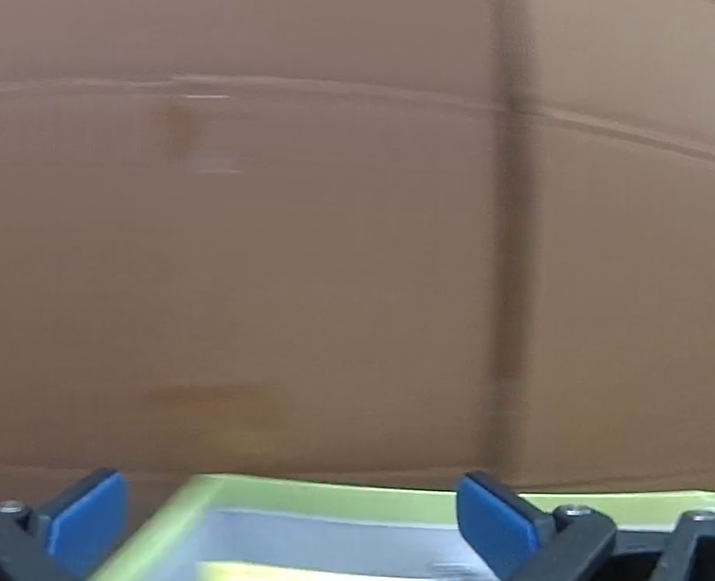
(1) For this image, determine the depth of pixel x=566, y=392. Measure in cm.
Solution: 31.7 centimetres
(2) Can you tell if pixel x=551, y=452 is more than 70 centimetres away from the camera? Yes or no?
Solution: no
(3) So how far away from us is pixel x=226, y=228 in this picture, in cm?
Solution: 28.0 centimetres
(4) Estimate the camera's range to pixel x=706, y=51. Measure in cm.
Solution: 33.4 centimetres
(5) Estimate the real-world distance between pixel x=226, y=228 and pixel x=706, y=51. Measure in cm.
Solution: 34.3 centimetres
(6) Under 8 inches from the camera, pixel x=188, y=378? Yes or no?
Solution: no
